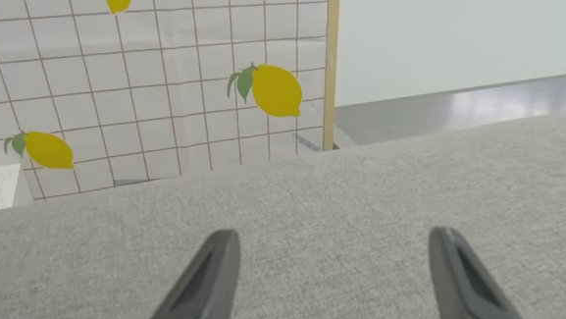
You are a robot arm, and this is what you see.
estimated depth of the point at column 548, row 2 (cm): 105.5
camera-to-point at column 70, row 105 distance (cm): 67.2
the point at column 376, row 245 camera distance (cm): 17.8
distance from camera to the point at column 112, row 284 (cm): 16.4
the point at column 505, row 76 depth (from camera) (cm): 111.1
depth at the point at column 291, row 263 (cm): 17.1
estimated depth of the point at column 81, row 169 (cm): 71.8
